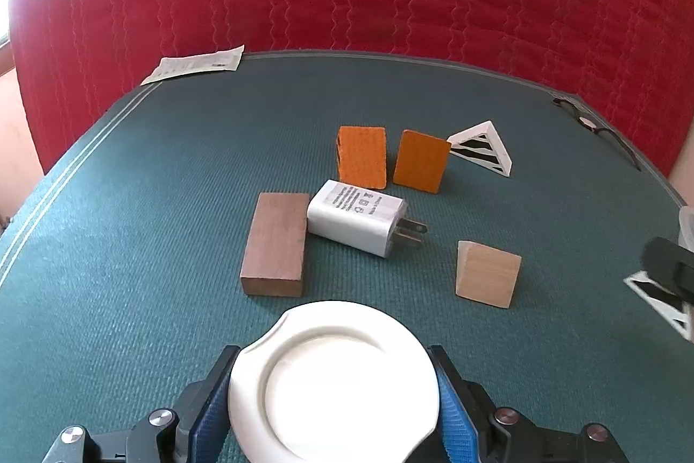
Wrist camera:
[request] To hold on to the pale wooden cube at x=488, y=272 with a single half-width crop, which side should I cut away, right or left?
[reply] left
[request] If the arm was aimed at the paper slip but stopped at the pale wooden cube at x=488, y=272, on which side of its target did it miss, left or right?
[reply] right
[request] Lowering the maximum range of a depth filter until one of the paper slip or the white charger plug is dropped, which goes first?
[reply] the paper slip
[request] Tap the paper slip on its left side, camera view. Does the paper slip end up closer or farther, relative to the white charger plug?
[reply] closer
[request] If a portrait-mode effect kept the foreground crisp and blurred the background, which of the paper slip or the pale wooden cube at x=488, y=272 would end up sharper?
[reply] the pale wooden cube
